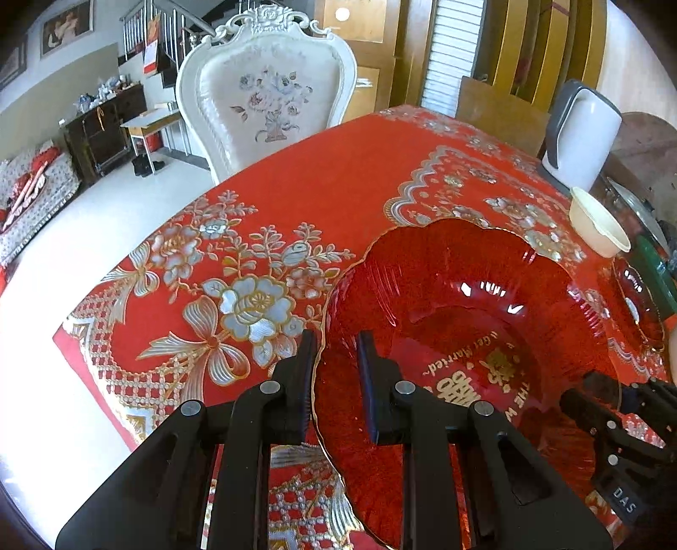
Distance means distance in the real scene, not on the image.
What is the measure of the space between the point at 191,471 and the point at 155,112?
273.1 centimetres

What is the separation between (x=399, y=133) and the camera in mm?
392

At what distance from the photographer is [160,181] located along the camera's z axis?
5.382 feet

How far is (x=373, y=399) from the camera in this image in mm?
75

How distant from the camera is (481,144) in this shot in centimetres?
43.7

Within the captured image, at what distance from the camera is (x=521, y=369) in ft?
0.453

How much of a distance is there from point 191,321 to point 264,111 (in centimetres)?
61.8

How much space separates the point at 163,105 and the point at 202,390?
2.722 meters

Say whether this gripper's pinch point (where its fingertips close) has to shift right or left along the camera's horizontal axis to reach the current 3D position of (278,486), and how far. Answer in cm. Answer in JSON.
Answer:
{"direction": "left", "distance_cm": 2.8}

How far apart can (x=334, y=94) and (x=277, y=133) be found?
0.655ft

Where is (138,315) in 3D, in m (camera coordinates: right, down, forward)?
(-0.143, 0.028, 0.148)

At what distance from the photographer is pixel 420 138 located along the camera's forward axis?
387mm

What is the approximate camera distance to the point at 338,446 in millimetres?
90

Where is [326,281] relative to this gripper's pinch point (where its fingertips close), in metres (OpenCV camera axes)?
(-0.006, -0.031, 0.050)

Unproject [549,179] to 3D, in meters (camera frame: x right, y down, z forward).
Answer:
(0.438, -0.200, 0.373)

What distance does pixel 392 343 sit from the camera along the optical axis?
0.152m

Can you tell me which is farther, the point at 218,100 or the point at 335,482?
the point at 218,100

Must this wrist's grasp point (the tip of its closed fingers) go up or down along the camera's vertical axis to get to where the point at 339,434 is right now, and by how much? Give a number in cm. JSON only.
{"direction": "down", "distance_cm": 3.0}

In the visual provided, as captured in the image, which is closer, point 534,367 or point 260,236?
point 534,367

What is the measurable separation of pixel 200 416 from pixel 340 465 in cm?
5.9

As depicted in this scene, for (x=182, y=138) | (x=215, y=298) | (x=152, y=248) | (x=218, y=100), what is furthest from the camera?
(x=182, y=138)

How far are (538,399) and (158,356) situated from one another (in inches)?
9.88

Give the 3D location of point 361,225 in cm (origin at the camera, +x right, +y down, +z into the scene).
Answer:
(2.2, -4.5, 22.2)

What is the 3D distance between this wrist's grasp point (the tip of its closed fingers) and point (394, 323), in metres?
0.044

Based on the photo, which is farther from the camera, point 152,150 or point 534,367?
point 152,150

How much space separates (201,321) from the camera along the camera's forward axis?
15.2cm

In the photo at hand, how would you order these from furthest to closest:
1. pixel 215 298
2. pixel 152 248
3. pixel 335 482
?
pixel 152 248 → pixel 215 298 → pixel 335 482
